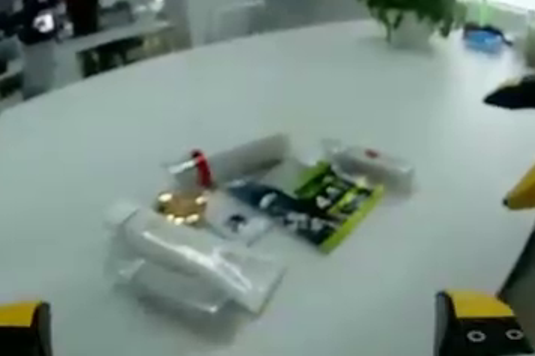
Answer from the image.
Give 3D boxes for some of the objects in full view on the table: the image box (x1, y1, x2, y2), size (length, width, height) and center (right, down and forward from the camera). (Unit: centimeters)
1. clear plastic packet: [108, 203, 284, 315]; [17.3, 7.8, 3.1]; [-8.1, 7.8, 26.7] cm

